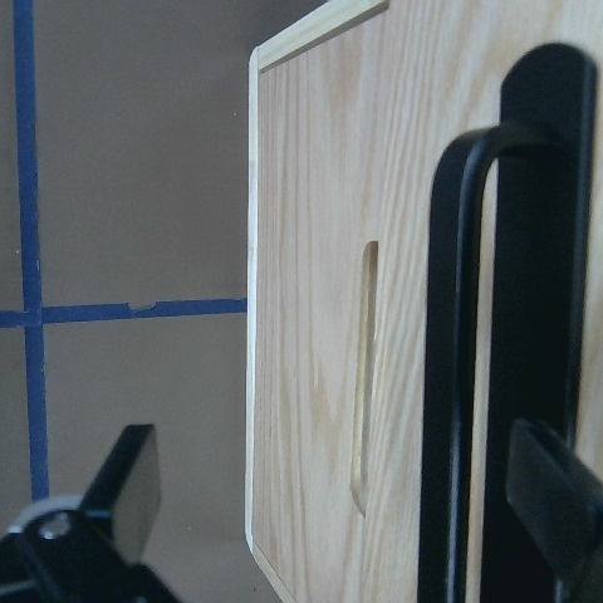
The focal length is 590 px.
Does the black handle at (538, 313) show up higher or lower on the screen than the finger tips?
The black handle at (538, 313) is higher in the picture.

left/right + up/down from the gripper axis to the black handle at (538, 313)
To center the black handle at (538, 313) on the tool axis, the gripper moves 5.8 cm to the right and 3.3 cm up.

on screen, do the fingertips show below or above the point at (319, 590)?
In the picture, the fingertips are above the point at (319, 590).

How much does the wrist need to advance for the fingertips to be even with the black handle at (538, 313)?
The gripper's remaining advance to be level with the black handle at (538, 313) is 1.6 cm.

